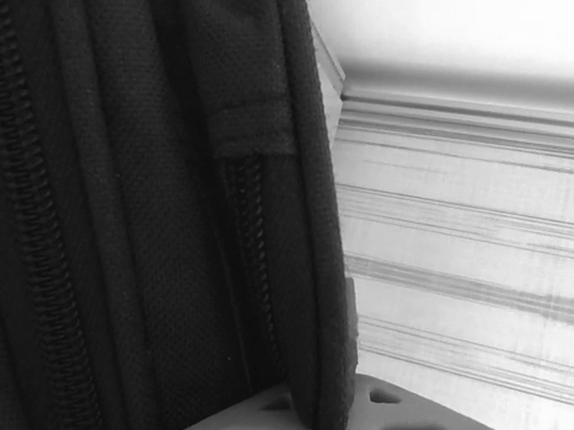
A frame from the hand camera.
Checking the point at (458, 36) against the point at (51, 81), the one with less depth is the point at (51, 81).
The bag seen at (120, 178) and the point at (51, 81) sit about 18 mm from each other.
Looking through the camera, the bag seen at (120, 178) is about 80 mm away.
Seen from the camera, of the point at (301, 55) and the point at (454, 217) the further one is the point at (454, 217).
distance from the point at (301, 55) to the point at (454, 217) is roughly 667 mm
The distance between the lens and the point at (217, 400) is 84 mm.
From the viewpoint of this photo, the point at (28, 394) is 87 mm away.
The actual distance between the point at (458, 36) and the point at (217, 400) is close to 636 mm.
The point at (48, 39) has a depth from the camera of 76 mm.
